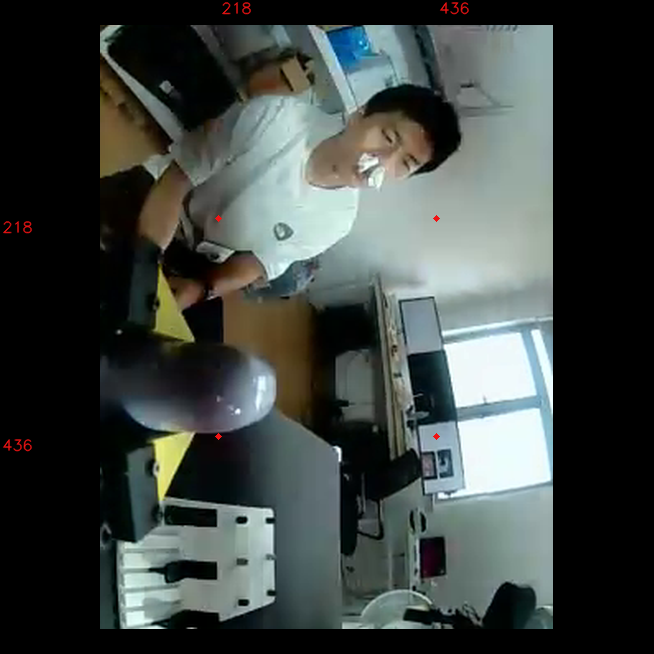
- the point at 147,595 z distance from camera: 22 cm
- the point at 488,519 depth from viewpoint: 233 cm
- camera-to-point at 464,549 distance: 225 cm
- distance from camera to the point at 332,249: 283 cm
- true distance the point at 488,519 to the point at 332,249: 261 cm
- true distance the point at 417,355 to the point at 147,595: 293 cm
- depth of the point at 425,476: 245 cm
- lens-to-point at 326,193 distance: 75 cm
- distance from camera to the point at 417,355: 298 cm
